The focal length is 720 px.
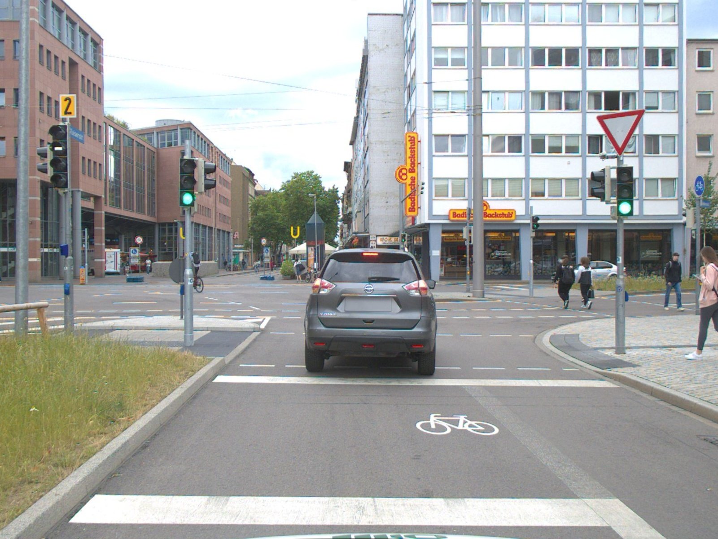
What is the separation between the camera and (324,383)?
9.09m

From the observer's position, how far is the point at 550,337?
1542 cm

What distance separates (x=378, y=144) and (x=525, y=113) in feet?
55.8

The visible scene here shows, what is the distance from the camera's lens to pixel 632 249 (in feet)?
185

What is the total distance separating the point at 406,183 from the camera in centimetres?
5108

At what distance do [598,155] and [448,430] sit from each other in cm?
4621

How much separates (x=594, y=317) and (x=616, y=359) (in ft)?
31.7

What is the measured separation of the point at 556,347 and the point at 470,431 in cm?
744

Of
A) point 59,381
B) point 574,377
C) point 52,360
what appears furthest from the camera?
point 574,377

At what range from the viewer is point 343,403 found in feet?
26.1

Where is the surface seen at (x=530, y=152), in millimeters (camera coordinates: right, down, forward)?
(11618, -7536, 49273)

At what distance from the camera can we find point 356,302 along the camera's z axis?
361 inches

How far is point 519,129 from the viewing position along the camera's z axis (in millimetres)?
49113

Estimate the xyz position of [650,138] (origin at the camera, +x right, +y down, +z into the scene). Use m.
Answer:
(19.89, -8.55, 49.62)

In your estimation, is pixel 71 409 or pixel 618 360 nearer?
pixel 71 409

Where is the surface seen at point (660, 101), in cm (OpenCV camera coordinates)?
(2056, -1088, 4951)

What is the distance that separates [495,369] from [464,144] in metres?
40.0

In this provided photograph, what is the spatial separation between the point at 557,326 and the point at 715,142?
38.4m

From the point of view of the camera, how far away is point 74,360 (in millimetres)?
7338

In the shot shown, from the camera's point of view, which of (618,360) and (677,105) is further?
(677,105)

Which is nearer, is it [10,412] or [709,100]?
[10,412]

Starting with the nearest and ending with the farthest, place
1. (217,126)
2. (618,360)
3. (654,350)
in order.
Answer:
(618,360), (654,350), (217,126)

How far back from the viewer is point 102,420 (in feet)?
20.3
